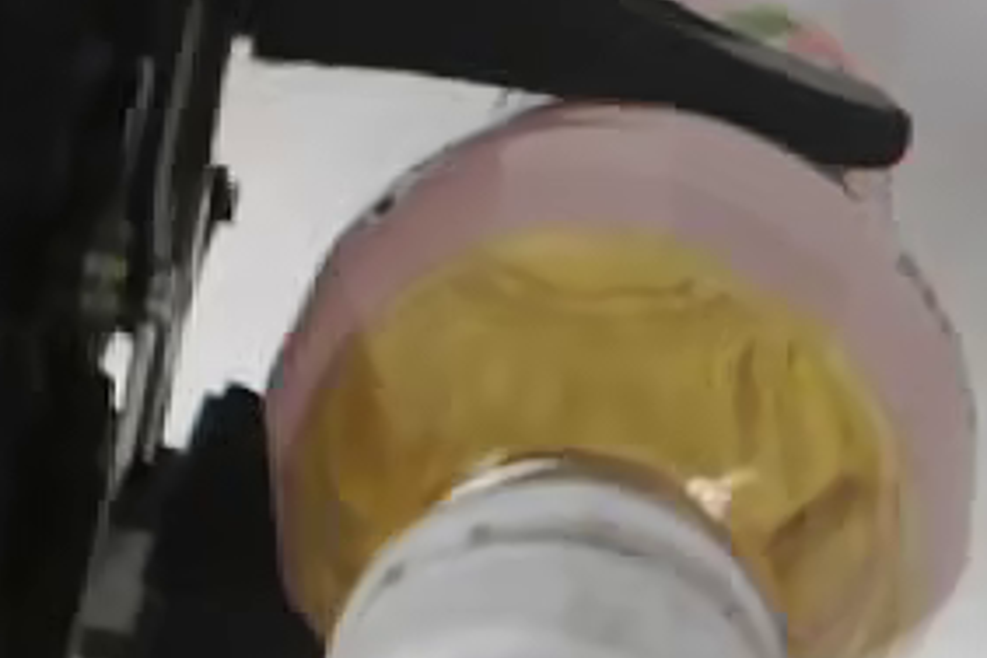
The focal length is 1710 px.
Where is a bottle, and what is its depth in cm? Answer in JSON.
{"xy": [621, 428], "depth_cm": 13.4}
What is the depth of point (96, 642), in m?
0.20
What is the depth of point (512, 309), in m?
0.14
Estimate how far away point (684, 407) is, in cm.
13.4
